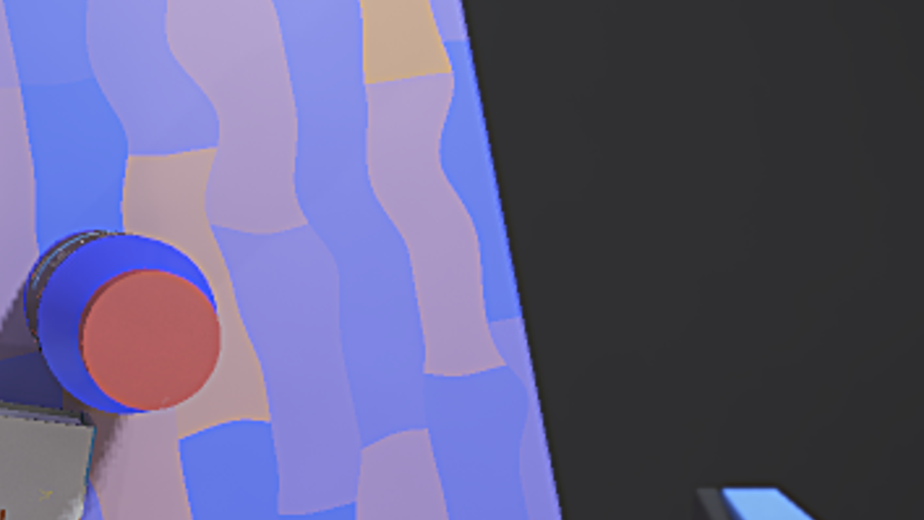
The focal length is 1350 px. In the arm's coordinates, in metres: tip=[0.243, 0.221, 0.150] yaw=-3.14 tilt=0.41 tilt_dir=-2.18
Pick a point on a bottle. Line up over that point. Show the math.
Bottle: pixel (126, 320)
Going straight down, the gripper lands at: (121, 351)
Offset right in the picture ~ 0.002 m
Offset up in the picture ~ 0.007 m
Picture right, in the arm's axes = (cos(yaw), sin(yaw)) = (cos(-3.14), sin(-3.14)) = (-1.000, -0.002)
Picture up, in the arm's axes = (-sin(yaw), cos(yaw)) = (0.002, -1.000)
Move = offset right * picture right + offset up * picture up = 0.002 * (-1.000, -0.002) + 0.007 * (0.002, -1.000) = (-0.002, -0.007) m
New position = tip + move = (0.243, 0.221) + (-0.002, -0.007) = (0.241, 0.214) m
Distance to move = sqrt((-0.002)**2 + (-0.007)**2) = 0.007 m
Already lined up (within 0.02 m)? 0.007 < 0.02, so yes
